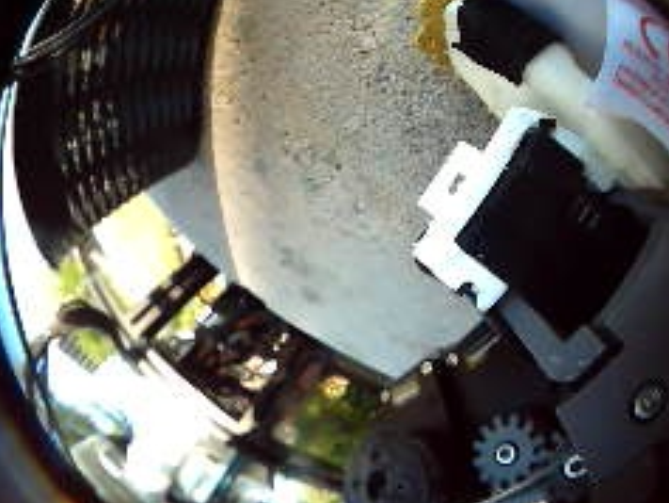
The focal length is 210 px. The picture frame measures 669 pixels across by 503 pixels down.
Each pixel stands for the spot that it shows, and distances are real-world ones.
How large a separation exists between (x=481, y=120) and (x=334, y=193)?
0.086 metres

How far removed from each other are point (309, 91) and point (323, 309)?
190 mm

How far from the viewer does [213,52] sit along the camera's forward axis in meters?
0.095

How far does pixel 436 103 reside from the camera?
70 mm

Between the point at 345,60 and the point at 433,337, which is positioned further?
the point at 433,337

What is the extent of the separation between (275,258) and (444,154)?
164mm

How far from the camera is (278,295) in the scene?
0.814ft

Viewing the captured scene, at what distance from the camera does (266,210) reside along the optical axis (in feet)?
0.528

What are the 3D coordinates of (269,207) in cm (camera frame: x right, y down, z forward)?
(-4.9, -3.1, 15.7)

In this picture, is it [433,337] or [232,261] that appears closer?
[433,337]

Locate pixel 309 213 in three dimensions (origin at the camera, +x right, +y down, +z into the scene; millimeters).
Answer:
(-17, -25, 142)

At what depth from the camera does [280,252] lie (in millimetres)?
188

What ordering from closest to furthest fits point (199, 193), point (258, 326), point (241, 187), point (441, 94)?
point (441, 94), point (241, 187), point (199, 193), point (258, 326)

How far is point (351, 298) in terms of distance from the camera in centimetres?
18.4

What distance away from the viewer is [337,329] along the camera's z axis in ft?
0.778

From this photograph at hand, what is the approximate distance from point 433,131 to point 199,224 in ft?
0.871

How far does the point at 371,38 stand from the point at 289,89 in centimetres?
5.0

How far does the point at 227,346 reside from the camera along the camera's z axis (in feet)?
1.566

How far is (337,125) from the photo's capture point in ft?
0.315

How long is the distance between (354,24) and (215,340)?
576 millimetres

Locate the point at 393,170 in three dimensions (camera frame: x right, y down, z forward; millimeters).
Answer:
(29, -40, 98)

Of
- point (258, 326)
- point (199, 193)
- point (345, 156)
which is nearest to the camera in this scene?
point (345, 156)
